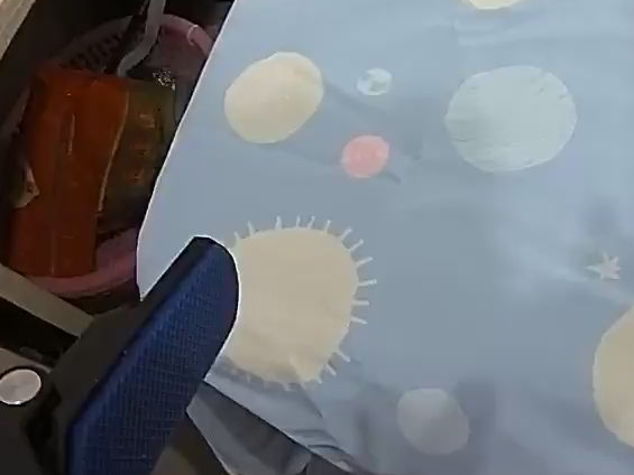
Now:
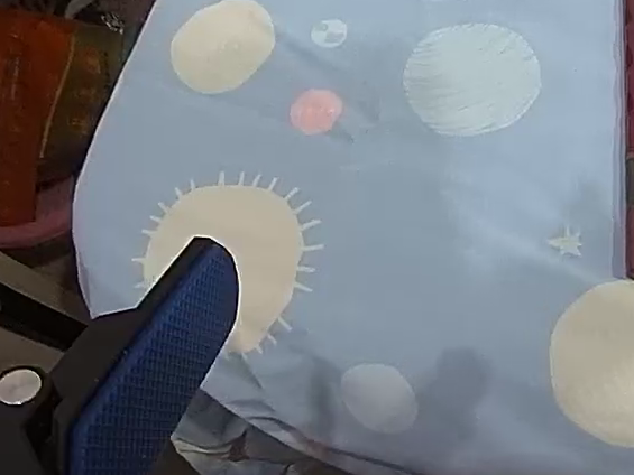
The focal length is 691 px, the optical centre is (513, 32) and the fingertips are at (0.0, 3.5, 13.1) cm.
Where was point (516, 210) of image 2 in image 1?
[557, 239]
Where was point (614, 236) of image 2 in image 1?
out of view
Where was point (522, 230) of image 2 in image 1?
[563, 258]
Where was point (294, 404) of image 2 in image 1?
[353, 432]
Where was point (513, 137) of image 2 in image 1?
[552, 170]
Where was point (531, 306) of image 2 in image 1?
[572, 328]
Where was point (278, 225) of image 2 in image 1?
[334, 264]
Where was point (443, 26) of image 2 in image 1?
[482, 69]
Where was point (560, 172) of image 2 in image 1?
[596, 201]
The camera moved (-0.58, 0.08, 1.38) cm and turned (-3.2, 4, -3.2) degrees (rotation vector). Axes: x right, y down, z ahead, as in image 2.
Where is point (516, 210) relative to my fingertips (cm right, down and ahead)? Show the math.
Same point in image 1: (557, 239)
Lens distortion: small
With the camera's turn undone = (557, 239) rotated by (3.2, -4, 3.2) degrees = (498, 198)
Shift in x = 498 − 516 = -18 px
Pixels from centre = 498 − 513 = -15 px
Depth = (focal length × move right − pixels from centre × move ahead) / shift = (691 × (-0.58) − (-15) × 1.38) / (-18) = (-400.78 − (-20.7)) / (-18) = -380.08 / (-18) = 21.1 cm
Right of the camera ≈ 0.1 cm
Down from the camera ≈ 5.6 cm
From the fingertips = (right, down, depth) − fingertips = (0.1, 5.6, 21.1) − (0.0, 3.5, 13.1) = (0.1, 2.1, 8.0) cm
Would closing now pinch that exact spot? no
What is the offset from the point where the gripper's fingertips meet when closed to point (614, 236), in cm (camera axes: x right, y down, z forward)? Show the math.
Same point in image 1: out of view, so can't triangulate
Depth ≈ 20.6 cm
Right of the camera ≈ 3.1 cm
Down from the camera ≈ 6.3 cm
From the fingertips = (right, down, depth) − fingertips = (3.1, 6.3, 20.6) − (0.0, 3.5, 13.1) = (3.1, 2.8, 7.5) cm
Would closing now pinch that exact spot? no
